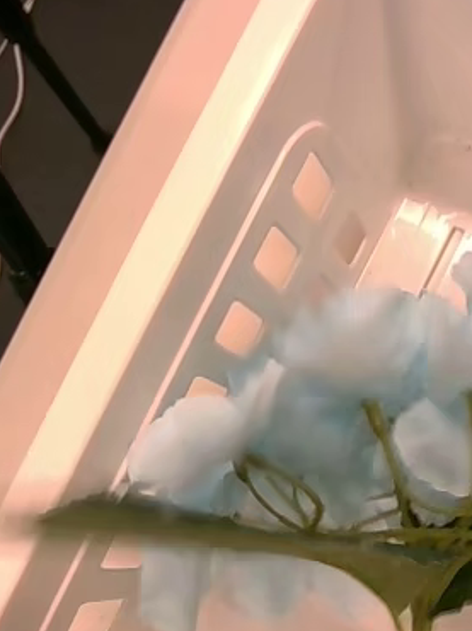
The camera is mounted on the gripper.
The z-distance from the camera to the point at (x=147, y=243) is 184 millimeters.
The direct distance between the point at (x=247, y=265) and the point at (x=162, y=127) works out to 44 millimeters.
The camera is separated from the point at (x=80, y=428) by 174 millimeters.
Seen from the camera, the point at (x=302, y=224) lies at a depth of 219 millimeters.
The camera sees the point at (x=464, y=31) at a depth of 207 millimeters.
The distance separating the point at (x=147, y=243) and the point at (x=80, y=428) is roughly 52 millimeters.
In camera coordinates, the point at (x=162, y=127) has a depth of 193 millimeters.
